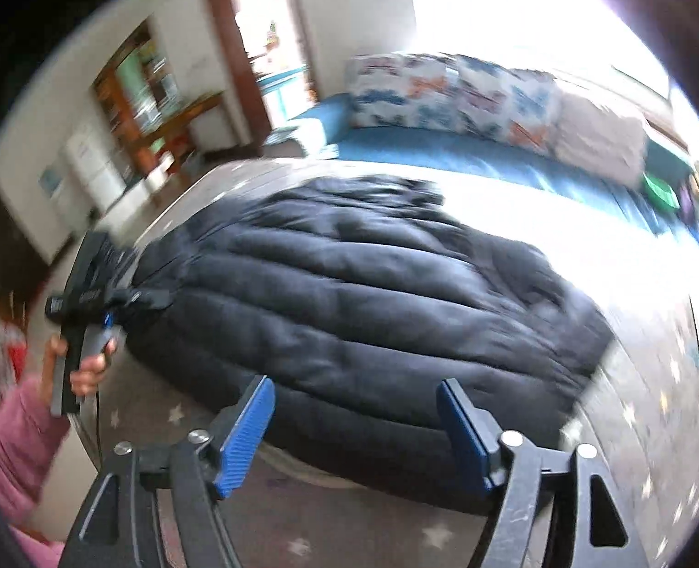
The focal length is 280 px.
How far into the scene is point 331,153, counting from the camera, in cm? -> Looks like 117.5 cm.
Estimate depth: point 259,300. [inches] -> 8.2 in.
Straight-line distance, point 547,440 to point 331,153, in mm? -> Best guess: 1273 mm.
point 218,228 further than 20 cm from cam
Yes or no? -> Yes.
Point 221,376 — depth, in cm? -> It's about 18.1 cm away.
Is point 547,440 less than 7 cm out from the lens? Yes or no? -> No.
